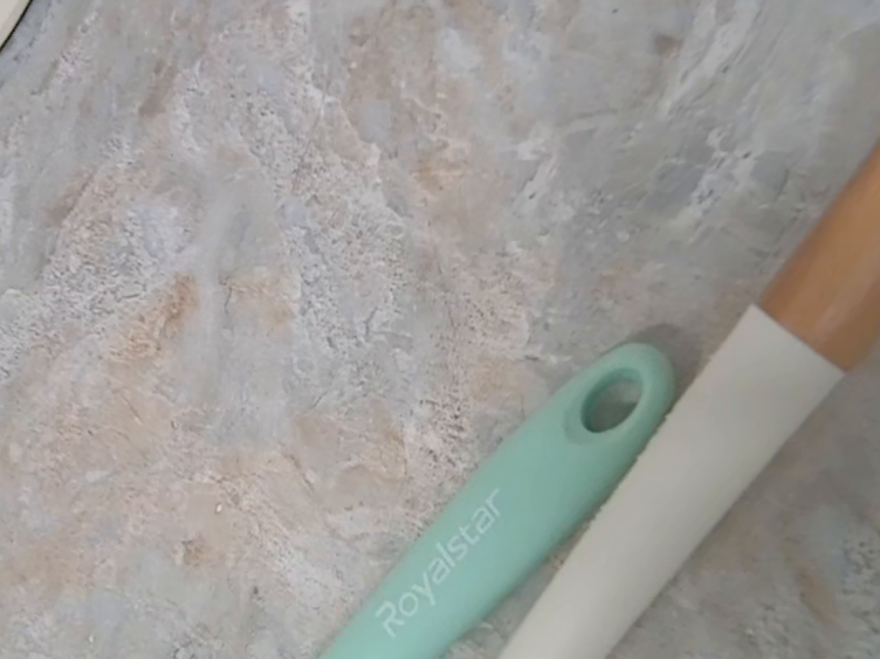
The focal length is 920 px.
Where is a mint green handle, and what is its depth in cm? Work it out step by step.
Position in the image: (547, 480)
Edge pixels: (430, 526), (502, 599)
Size in the image = √((502 - 430)² + (599 - 526)²) = 103 px
Physical size ≈ 2.0 cm
Depth = focal length × physical size / size in the image = 920 × 2.0 / 103 = 17.9 cm
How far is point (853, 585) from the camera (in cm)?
15.8
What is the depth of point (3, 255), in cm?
29.8
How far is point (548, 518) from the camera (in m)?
0.19
